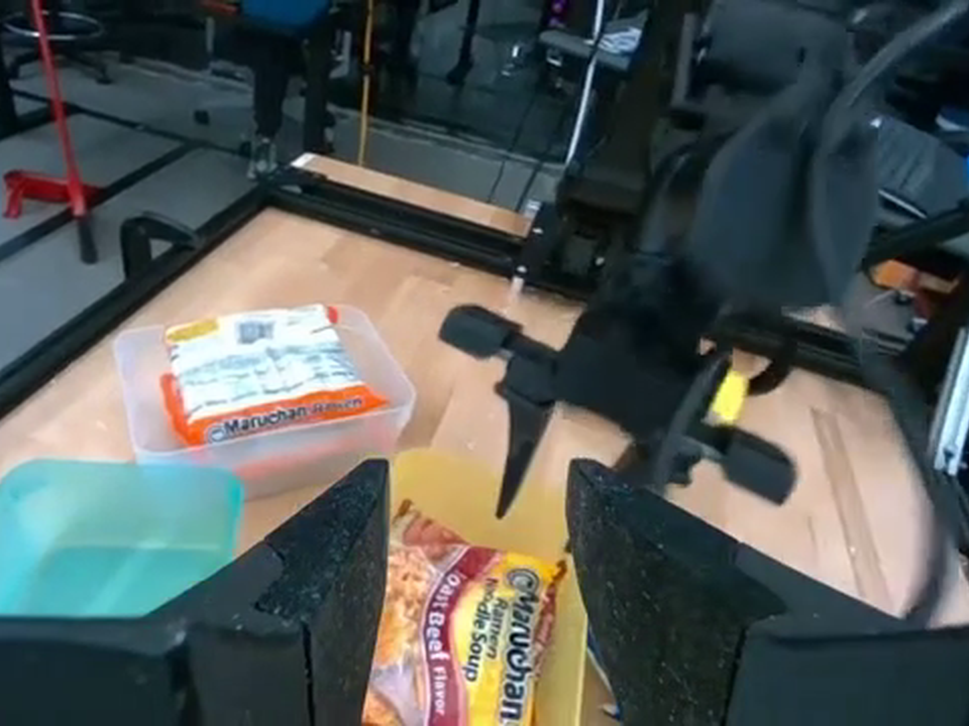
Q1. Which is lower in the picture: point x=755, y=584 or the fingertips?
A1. Point x=755, y=584.

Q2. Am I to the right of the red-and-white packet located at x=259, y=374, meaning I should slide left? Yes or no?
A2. Yes.

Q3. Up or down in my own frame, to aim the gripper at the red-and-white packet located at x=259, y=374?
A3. Down.

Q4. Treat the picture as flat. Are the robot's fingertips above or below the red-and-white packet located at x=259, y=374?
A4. Below.

